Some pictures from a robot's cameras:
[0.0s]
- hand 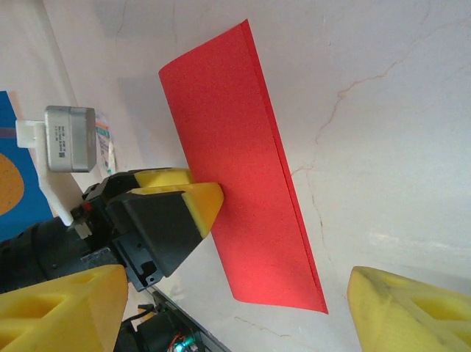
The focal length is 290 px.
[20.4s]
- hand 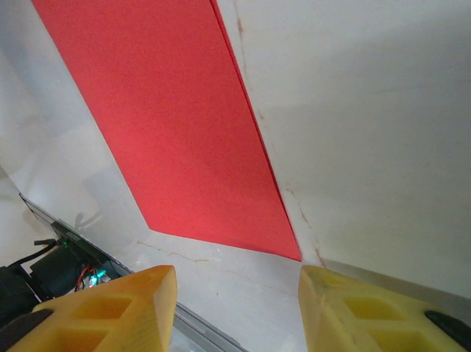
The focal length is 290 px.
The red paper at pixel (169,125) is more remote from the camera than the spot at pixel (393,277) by 30 millimeters.
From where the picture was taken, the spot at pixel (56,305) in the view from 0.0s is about 72 millimeters away.
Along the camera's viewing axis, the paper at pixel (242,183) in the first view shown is 226 millimeters out.
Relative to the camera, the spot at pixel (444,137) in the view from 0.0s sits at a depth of 108 millimeters.
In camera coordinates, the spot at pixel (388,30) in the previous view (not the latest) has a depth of 112 millimeters.
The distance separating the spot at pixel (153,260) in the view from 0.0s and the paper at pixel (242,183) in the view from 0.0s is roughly 86 millimeters.
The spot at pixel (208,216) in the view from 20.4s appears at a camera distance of 131 millimeters.
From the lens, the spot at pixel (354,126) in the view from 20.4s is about 64 millimeters away.
